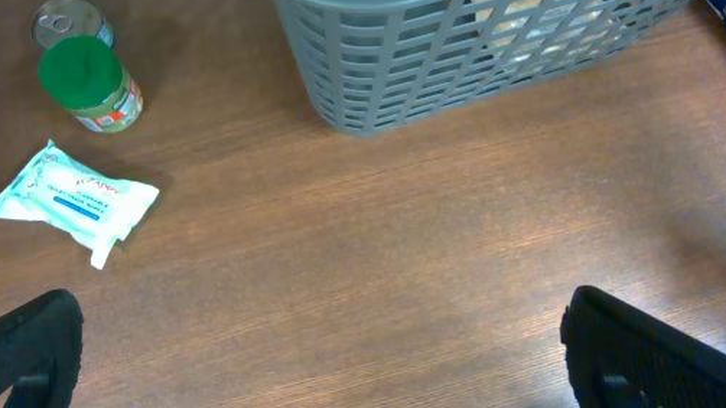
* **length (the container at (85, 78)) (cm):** 9.6
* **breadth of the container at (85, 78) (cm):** 6.1
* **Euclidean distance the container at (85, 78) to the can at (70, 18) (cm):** 12.6
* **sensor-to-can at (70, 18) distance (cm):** 49.4
